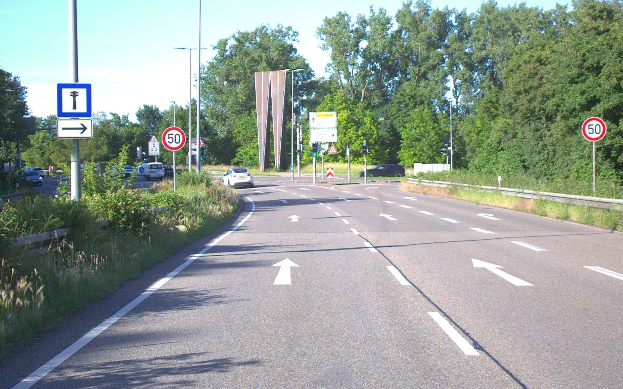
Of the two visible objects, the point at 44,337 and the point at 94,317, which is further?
the point at 94,317

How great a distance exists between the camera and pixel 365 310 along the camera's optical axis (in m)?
12.8

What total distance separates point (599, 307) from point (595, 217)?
66.2 ft

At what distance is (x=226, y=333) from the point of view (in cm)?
1081

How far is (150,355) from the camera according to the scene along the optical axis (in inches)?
376

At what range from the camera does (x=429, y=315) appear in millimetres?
12233

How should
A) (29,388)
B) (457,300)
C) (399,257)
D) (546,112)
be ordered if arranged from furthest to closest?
(546,112), (399,257), (457,300), (29,388)

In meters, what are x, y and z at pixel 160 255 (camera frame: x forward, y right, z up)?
(19.29, -2.58, -1.12)

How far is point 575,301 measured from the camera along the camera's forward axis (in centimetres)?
1364

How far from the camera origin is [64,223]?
50.4ft

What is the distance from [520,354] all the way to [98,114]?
11.1 meters

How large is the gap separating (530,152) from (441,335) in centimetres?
4882

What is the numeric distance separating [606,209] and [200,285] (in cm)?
2028

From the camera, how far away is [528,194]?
43.3 m

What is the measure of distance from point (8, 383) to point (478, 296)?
753 centimetres

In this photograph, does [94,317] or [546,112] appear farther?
[546,112]

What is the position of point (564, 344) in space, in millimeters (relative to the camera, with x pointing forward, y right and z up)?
(10209, 2339, -1409)

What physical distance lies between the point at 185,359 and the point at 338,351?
1350 mm

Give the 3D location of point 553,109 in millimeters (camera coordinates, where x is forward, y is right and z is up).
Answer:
(52958, 11638, 3856)

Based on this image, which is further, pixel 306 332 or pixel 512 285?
pixel 512 285

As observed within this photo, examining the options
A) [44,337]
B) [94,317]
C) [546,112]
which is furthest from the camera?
[546,112]

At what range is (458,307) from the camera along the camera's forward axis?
42.8 ft

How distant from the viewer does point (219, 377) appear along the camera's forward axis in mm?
8491
